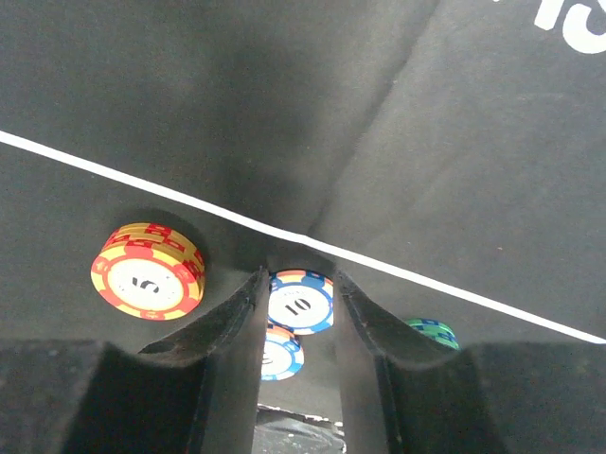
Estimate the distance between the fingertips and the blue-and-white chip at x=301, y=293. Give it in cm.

1.2 cm

